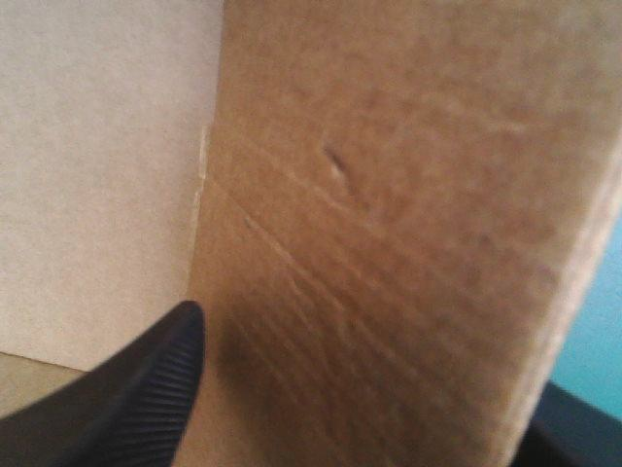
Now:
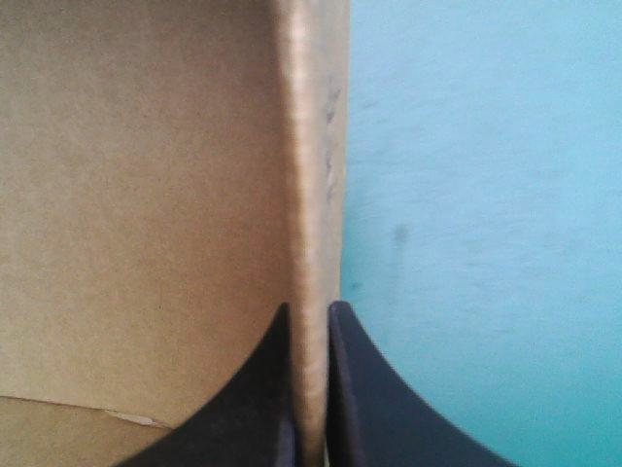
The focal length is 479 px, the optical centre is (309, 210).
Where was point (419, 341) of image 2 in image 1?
out of view
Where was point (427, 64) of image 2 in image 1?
out of view
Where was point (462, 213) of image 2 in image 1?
out of view
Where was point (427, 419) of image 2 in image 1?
on the gripper
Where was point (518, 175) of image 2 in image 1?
out of view
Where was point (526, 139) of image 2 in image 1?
out of view
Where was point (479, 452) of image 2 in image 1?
on the gripper
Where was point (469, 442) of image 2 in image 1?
on the gripper
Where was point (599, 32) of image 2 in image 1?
out of view
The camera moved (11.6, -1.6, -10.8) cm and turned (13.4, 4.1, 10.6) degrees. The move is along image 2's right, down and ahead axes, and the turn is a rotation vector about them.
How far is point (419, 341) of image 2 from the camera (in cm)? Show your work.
Same point in image 1: out of view, so can't triangulate
Estimated depth ≈ 28.3 cm
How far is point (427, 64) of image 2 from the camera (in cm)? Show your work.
Same point in image 1: out of view, so can't triangulate
Estimated depth ≈ 27.4 cm
